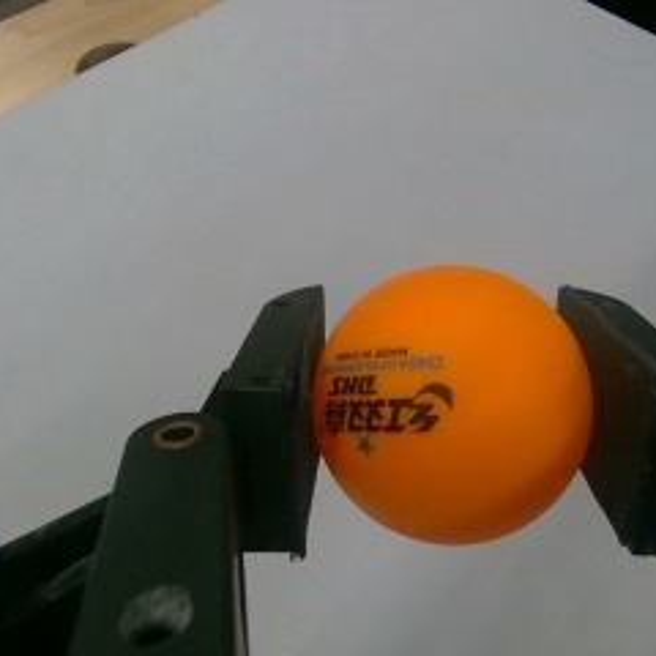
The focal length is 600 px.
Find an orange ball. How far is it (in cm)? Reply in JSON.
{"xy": [455, 394], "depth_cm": 7.9}
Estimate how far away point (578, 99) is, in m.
0.34
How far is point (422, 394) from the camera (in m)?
0.08
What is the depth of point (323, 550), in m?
0.20
